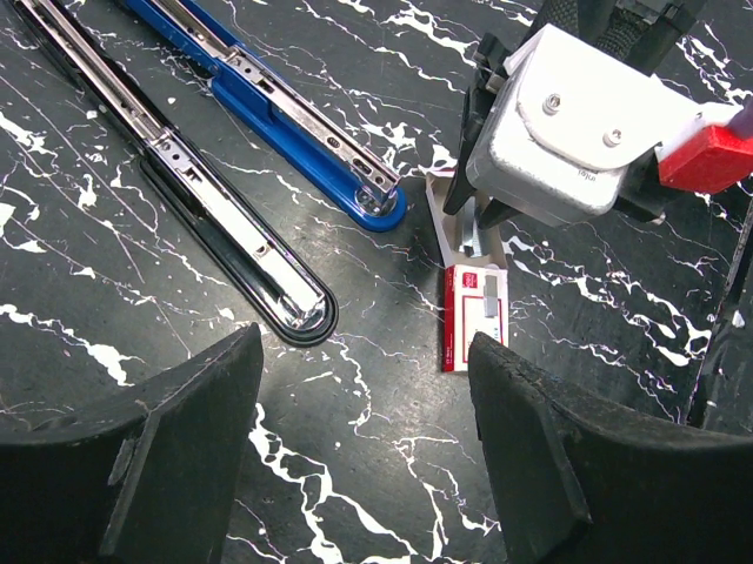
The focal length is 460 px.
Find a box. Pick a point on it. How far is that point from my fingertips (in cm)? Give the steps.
Where the fingertips would meet: at (362, 343), depth ≈ 14.9 cm
Box: at (474, 281), depth ≈ 29.5 cm
Ahead = object depth - fingertip depth = 29.5 - 14.9 = 14.6 cm
Right of the fingertips ≈ 7.0 cm
Down from the fingertips ≈ -2.1 cm
Total distance = √(ahead² + right² + down²) = √(14.6² + 7.0² + (-2.1)²) = 16.3 cm
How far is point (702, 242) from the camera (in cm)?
36.0
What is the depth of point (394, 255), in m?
0.306
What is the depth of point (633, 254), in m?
0.344
